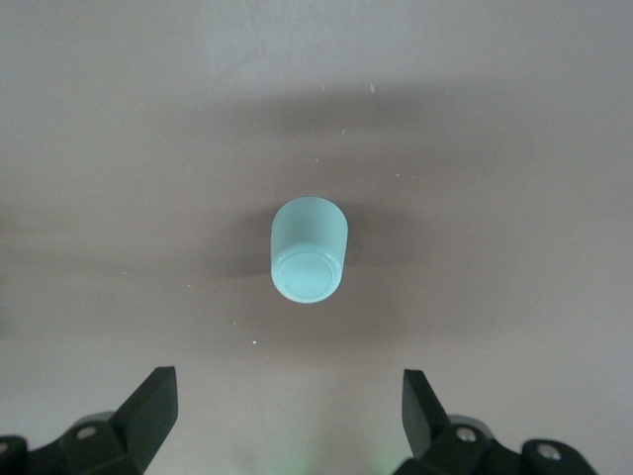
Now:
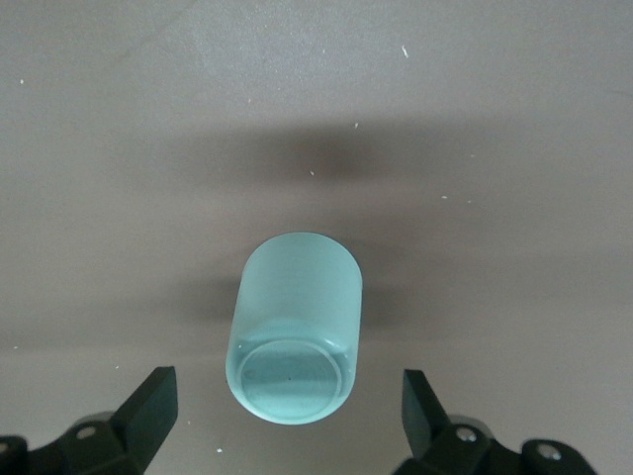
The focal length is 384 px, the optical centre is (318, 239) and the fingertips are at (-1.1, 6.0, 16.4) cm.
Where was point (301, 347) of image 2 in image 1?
[313, 257]
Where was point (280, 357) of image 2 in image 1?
[301, 263]
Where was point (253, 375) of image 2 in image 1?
[286, 273]
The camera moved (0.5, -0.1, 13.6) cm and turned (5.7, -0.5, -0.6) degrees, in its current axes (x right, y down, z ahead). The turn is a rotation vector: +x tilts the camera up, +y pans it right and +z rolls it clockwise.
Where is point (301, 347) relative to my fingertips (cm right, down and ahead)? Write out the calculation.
Match in image 1: (313, 257)
Lens distortion: small
Corrected for the turn = (313, 257) rotated by (-5.7, 0.5, 0.6) degrees = (316, 296)
Shift in y = 296 − 347 = -51 px
Pixels from centre = 296 − 239 = 57 px
Depth = (focal length × move down − pixels from centre × move ahead) / shift = (384 × (-0.1) − 57 × 13.6) / (-51) = (-38.4 − 775.2) / (-51) = -813.6 / (-51) = 16.0 cm
Right of the camera = (x − centre x) × depth / focal length = (301 − 318) × 16.0 / 384 = -0.7 cm
Down from the camera = (y − centre y) × depth / focal length = (347 − 239) × 16.0 / 384 = 4.5 cm
Offset = (right, down, depth) − fingertips = (-0.7, 4.5, 16.0) − (-1.1, 6.0, 16.4) = (0.4, -1.5, -0.4) cm
Would closing now pinch that exact spot? maybe
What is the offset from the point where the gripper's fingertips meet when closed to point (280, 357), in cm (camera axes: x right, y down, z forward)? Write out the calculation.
Match in image 1: (301, 263)
Lens distortion: small
Corrected for the turn = (301, 263) rotated by (-5.7, 0.5, 0.6) degrees = (304, 302)
Shift in y = 302 − 357 = -55 px
Pixels from centre = 302 − 239 = 63 px
Depth = (focal length × move down − pixels from centre × move ahead) / shift = (384 × (-0.1) − 63 × 13.6) / (-55) = (-38.4 − 856.8) / (-55) = -895.2 / (-55) = 16.3 cm
Right of the camera = (x − centre x) × depth / focal length = (280 − 318) × 16.3 / 384 = -1.6 cm
Down from the camera = (y − centre y) × depth / focal length = (357 − 239) × 16.3 / 384 = 5.0 cm
Offset = (right, down, depth) − fingertips = (-1.6, 5.0, 16.3) − (-1.1, 6.0, 16.4) = (-0.5, -1.0, -0.1) cm
Would closing now pinch that exact spot? yes
